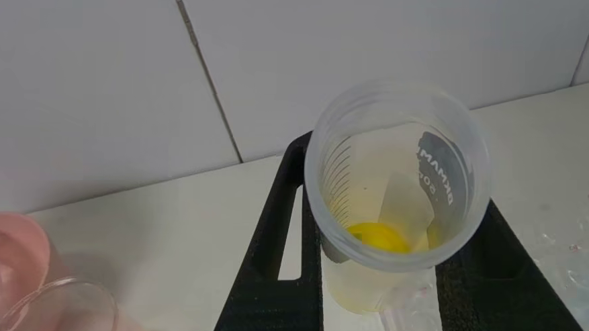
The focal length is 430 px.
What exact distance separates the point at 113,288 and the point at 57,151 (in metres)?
0.144

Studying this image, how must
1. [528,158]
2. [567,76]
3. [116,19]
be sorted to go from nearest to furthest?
[116,19] → [528,158] → [567,76]

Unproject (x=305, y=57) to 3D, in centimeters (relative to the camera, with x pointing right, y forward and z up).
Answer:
(1.2, 40.7, 10.2)

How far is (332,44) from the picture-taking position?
0.402 meters

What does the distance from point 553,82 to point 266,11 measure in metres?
0.343

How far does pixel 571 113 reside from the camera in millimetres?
460

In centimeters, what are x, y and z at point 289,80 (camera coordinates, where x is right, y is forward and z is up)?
(-0.4, 42.3, 8.3)

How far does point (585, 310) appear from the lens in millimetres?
323

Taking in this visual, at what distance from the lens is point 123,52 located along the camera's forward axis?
1.243 ft

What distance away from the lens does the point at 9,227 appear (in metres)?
0.408

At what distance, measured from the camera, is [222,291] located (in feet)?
1.308

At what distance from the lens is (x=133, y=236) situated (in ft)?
1.495

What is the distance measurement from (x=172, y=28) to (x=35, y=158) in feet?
0.651

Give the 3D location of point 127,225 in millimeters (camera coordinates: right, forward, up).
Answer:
(-171, 465, -62)

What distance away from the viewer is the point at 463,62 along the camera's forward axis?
0.438m

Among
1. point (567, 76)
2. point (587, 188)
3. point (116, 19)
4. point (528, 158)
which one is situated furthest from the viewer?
point (567, 76)

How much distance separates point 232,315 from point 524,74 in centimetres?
48.9

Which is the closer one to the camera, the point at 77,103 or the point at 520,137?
the point at 77,103

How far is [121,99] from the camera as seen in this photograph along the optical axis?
41.2cm

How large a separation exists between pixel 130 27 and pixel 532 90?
1.406 ft

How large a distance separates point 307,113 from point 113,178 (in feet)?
0.717

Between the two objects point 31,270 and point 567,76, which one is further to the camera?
point 567,76

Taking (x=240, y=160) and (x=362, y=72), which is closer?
(x=362, y=72)
